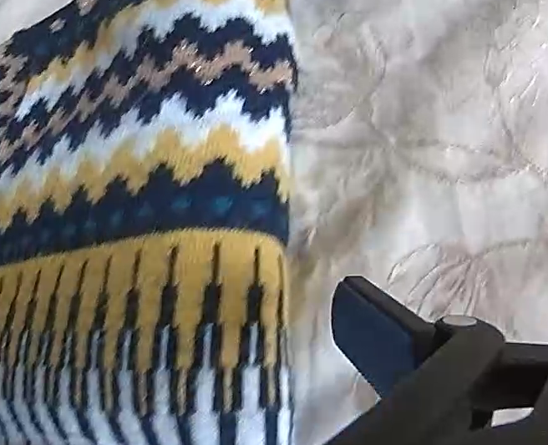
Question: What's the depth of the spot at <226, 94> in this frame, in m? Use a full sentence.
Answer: The spot at <226, 94> sits 0.198 metres from the camera.

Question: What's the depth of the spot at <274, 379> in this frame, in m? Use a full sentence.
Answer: The spot at <274, 379> sits 0.170 metres from the camera.

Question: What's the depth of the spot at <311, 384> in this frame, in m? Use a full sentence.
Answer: The spot at <311, 384> sits 0.188 metres from the camera.

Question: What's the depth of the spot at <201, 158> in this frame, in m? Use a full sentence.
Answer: The spot at <201, 158> sits 0.190 metres from the camera.

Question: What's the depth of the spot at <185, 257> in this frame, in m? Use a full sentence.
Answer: The spot at <185, 257> sits 0.179 metres from the camera.

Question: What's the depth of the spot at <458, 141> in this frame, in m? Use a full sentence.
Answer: The spot at <458, 141> sits 0.198 metres from the camera.

